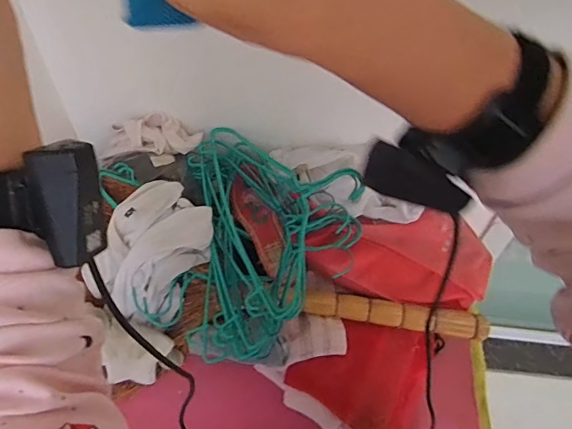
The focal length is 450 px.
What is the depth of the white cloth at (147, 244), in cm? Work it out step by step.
Edge pixels: (182, 185), (118, 307)
Actual size ≈ 22.1 cm
Size in pixels = √((182 − 118)² + (307 − 185)²) = 138 px
Depth = focal length × actual size / size in pixels = 450 × 22.1 / 138 = 72.1 cm
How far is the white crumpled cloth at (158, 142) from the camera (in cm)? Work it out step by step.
Edge pixels: (111, 138), (202, 140)
Actual size ≈ 16.8 cm
Size in pixels = √((202 − 111)² + (140 − 138)²) = 91 px
Depth = focal length × actual size / size in pixels = 450 × 16.8 / 91 = 83.1 cm
